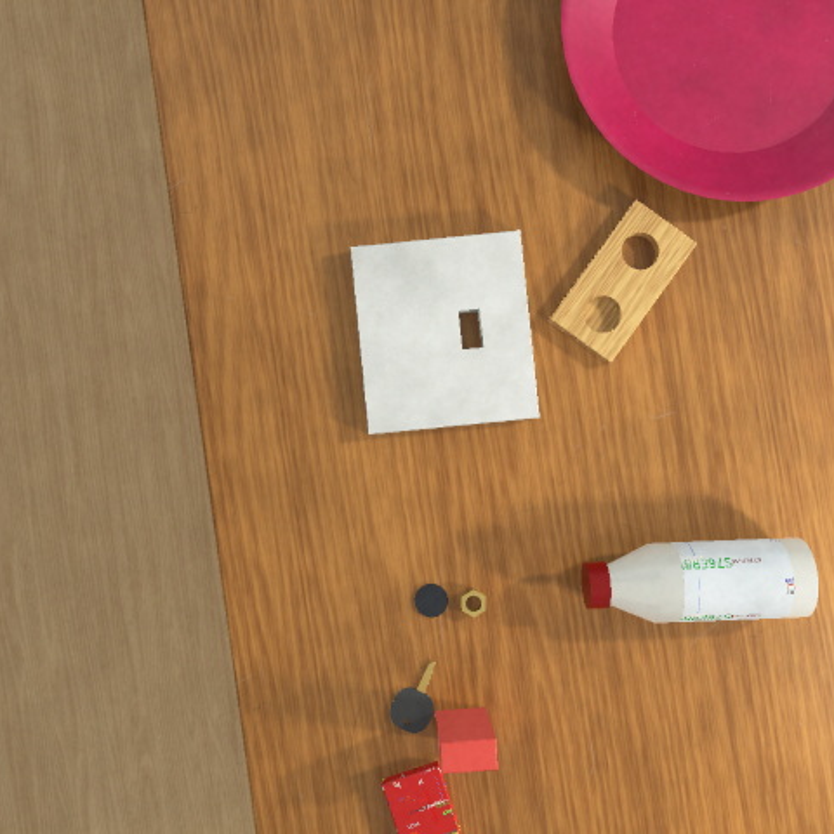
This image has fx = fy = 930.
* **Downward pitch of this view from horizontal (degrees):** 88
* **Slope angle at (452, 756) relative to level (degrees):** 0
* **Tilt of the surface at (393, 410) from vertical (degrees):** 90
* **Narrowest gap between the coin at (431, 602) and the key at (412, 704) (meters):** 0.029
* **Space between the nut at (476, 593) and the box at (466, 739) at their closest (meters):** 0.062
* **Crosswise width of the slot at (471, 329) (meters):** 0.014
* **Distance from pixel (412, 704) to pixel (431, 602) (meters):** 0.069
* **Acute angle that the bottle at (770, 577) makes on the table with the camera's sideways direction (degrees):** 2
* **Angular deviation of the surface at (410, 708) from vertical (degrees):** 90
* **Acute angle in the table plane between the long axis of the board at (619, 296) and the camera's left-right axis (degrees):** 54
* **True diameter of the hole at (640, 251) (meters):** 0.025
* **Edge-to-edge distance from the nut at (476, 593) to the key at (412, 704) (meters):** 0.039
